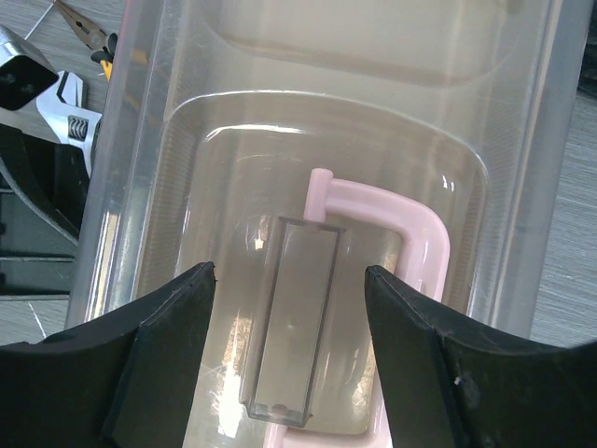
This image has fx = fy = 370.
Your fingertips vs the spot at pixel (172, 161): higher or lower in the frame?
lower
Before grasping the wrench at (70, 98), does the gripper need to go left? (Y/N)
Y
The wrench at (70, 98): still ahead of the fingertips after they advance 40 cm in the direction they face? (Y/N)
N
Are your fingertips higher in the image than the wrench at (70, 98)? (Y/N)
N
